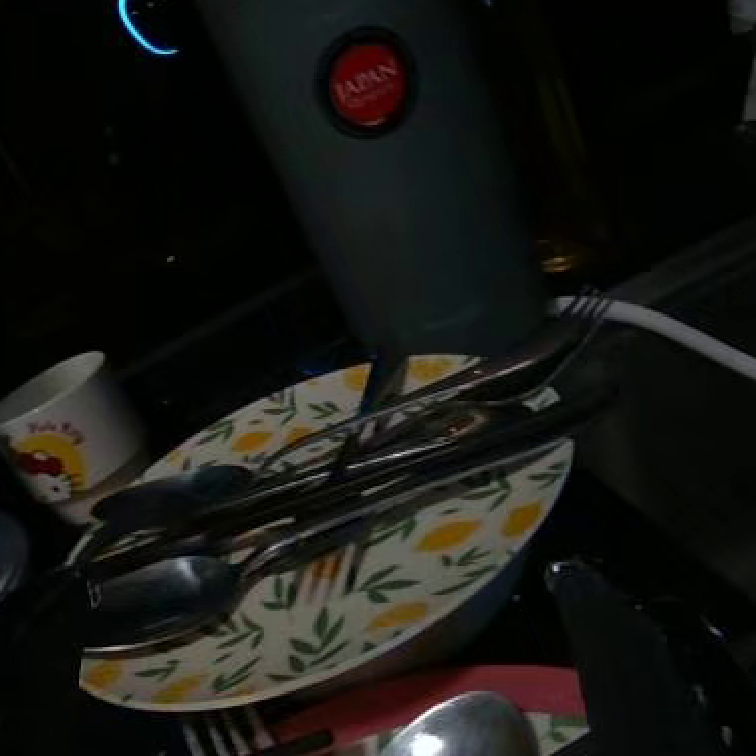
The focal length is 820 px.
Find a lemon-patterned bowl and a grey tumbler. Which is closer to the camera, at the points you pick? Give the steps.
Lemon-patterned bowl: pixel (468, 553), depth ~ 22.2 cm
Grey tumbler: pixel (365, 132), depth ~ 37.5 cm
Comparison: 22.2 < 37.5
Answer: lemon-patterned bowl
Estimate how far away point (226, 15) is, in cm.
36.8
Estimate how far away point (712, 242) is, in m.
0.463
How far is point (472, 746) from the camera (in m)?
0.198
